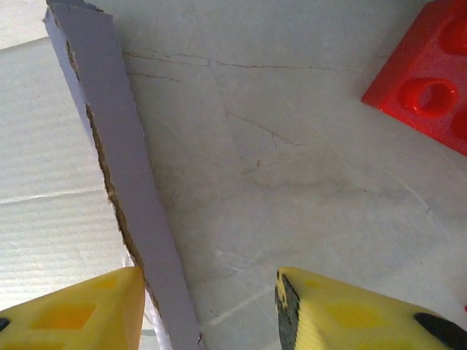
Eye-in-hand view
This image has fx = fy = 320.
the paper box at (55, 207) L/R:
left
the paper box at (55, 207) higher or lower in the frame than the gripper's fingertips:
higher
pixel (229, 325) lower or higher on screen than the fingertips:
lower
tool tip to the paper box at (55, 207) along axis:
4.5cm
